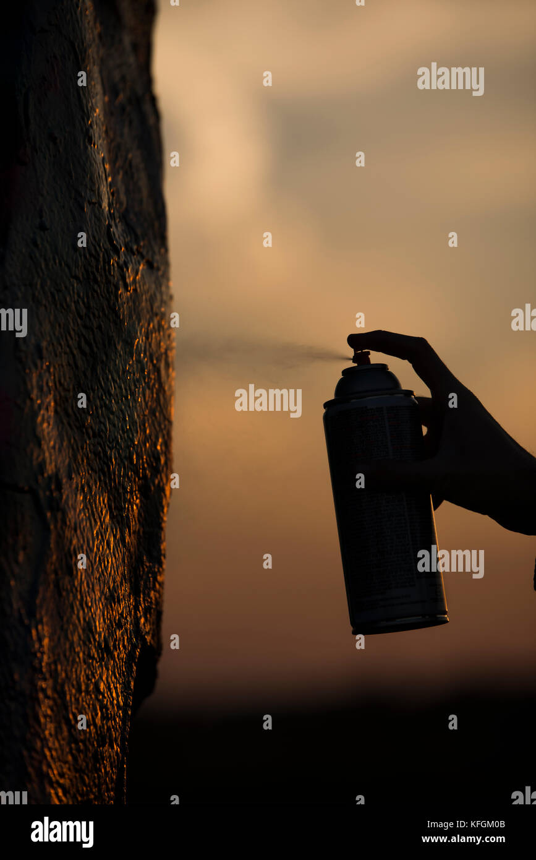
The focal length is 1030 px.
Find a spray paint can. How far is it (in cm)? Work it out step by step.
Position in the image: (378, 513)
Edge pixels: (360, 353), (399, 630)
Size in pixels = √((399 - 360)² + (630 - 353)²) = 280 px
True size ≈ 19.3 cm
Distance from the camera = focal length · true size / size in pixels = 1030 · 19.3 / 280 = 71.0 cm
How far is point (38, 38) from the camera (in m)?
0.687
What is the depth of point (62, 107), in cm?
71.0
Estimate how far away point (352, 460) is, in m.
0.717
